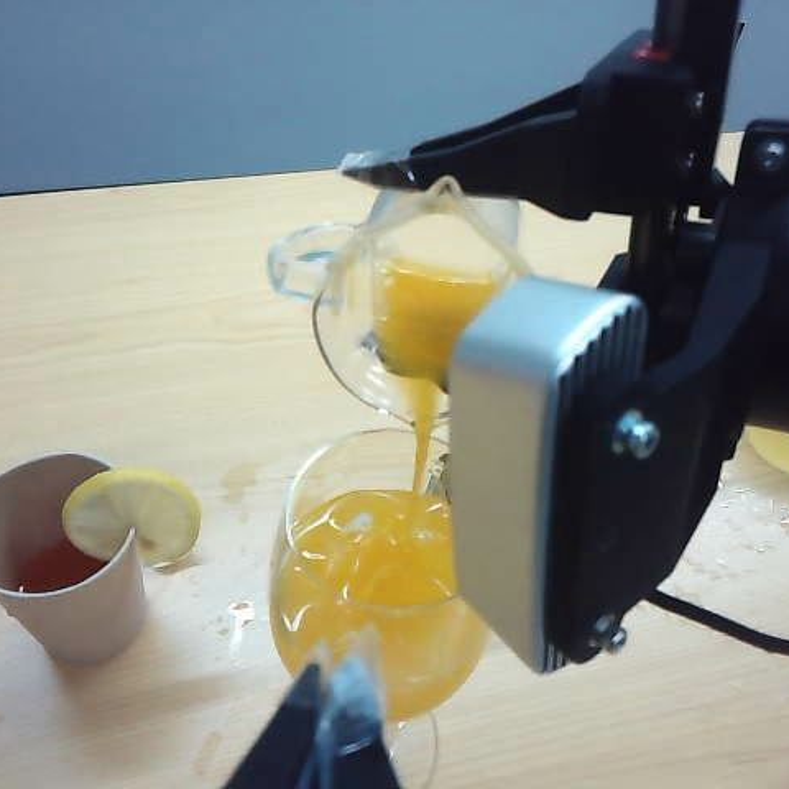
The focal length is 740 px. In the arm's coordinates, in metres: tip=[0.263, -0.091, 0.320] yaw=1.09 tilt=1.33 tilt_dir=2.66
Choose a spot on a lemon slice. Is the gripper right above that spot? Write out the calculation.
Lemon slice: pixel (132, 512)
Spot straight below the gripper: below the picture
Gap right in the picture ~ -0.105 m
Gap up in the picture ~ 0.163 m
Picture right, in the arm's axes = (cos(yaw), sin(yaw)) = (cos(1.09), sin(1.09)) = (0.462, 0.887)
Picture up, in the arm's axes = (-sin(yaw), cos(yaw)) = (-0.887, 0.462)
Move = gap right * picture right + gap up * picture up = -0.105 * (0.462, 0.887) + 0.163 * (-0.887, 0.462) = (-0.193, -0.018) m
New position = tip + move = (0.263, -0.091) + (-0.193, -0.018) = (0.070, -0.109) m
Distance to move = sqrt((-0.193)**2 + (-0.018)**2) = 0.194 m
Lined up (within 0.02 m)? 0.194 >= 0.02, so no
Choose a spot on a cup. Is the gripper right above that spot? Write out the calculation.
Cup: pixel (410, 304)
Spot straight below the gripper: below the picture
Gap right in the picture ~ 0.011 m
Gap up in the picture ~ 0.120 m
Picture right, in the arm's axes = (cos(yaw), sin(yaw)) = (cos(1.09), sin(1.09)) = (0.462, 0.887)
Picture up, in the arm's axes = (-sin(yaw), cos(yaw)) = (-0.887, 0.462)
Move = gap right * picture right + gap up * picture up = 0.011 * (0.462, 0.887) + 0.120 * (-0.887, 0.462) = (-0.101, 0.065) m
New position = tip + move = (0.263, -0.091) + (-0.101, 0.065) = (0.162, -0.026) m
Distance to move = sqrt((-0.101)**2 + 0.065**2) = 0.120 m
Lined up (within 0.02 m)? 0.120 >= 0.02, so no
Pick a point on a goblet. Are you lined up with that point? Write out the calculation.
Goblet: pixel (378, 567)
Spot straight below the gripper: below the picture
Gap right in the picture ~ 0.005 m
Gap up in the picture ~ 0.096 m
Picture right, in the arm's axes = (cos(yaw), sin(yaw)) = (cos(1.09), sin(1.09)) = (0.462, 0.887)
Picture up, in the arm's axes = (-sin(yaw), cos(yaw)) = (-0.887, 0.462)
Move = gap right * picture right + gap up * picture up = 0.005 * (0.462, 0.887) + 0.096 * (-0.887, 0.462) = (-0.083, 0.049) m
New position = tip + move = (0.263, -0.091) + (-0.083, 0.049) = (0.180, -0.042) m
Distance to move = sqrt((-0.083)**2 + 0.049**2) = 0.096 m
Lined up (within 0.02 m)? 0.096 >= 0.02, so no
